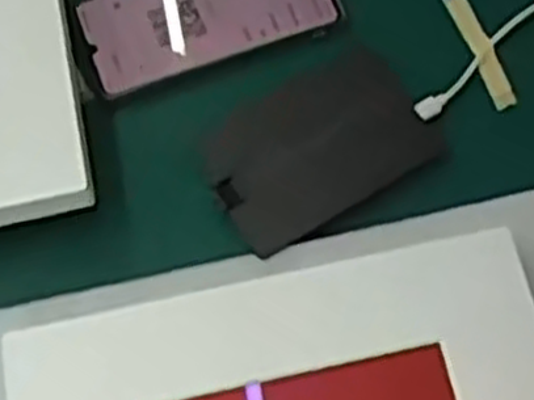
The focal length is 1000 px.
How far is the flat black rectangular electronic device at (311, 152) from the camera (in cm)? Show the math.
Endpoints: (222, 203), (407, 91)
Actual size ≈ 11.7 cm
Size in the image = sqrt((407 - 222)^2 + (203 - 91)^2) = 216 px
Distance from the camera = focal length * actual size / size in the image = 1000 * 11.7 / 216 = 54.2 cm
